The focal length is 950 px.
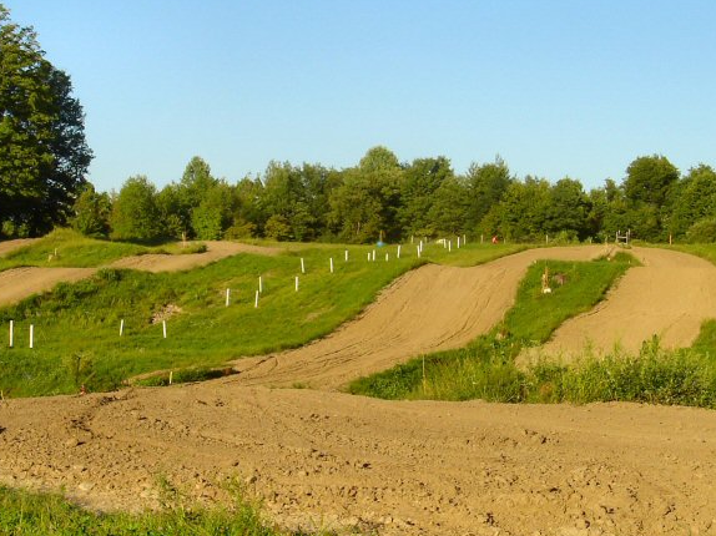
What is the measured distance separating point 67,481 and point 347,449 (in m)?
3.75

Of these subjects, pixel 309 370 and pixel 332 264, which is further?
pixel 332 264

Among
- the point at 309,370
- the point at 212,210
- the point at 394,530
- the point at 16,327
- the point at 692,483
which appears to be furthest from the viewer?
the point at 212,210

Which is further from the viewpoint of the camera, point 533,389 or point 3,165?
point 3,165

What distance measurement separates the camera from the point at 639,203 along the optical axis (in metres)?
79.1

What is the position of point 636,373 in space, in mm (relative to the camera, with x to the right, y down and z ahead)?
(5166, 1941, 17867)

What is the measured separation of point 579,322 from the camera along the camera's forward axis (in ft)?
108

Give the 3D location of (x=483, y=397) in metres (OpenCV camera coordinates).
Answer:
(2.45, 2.52, 18.86)

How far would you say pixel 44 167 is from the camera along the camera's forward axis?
52.7 m

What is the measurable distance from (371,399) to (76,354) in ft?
32.9

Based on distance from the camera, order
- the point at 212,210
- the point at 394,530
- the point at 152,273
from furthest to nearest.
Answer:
the point at 212,210 → the point at 152,273 → the point at 394,530

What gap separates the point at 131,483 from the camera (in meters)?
11.3

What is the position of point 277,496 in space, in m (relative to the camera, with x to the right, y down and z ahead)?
(-0.88, 2.49, 10.52)

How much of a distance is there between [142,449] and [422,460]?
12.6 feet

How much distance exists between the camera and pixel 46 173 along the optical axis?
53512mm

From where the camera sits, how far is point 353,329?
31365 mm

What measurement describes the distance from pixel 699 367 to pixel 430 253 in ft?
103

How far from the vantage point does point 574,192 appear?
3048 inches

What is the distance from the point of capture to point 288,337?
29.9 meters

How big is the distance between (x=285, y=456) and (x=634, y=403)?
7.52 metres

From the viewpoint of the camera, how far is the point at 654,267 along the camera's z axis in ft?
132

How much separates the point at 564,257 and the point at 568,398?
25496 millimetres

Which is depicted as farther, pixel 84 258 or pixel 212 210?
pixel 212 210
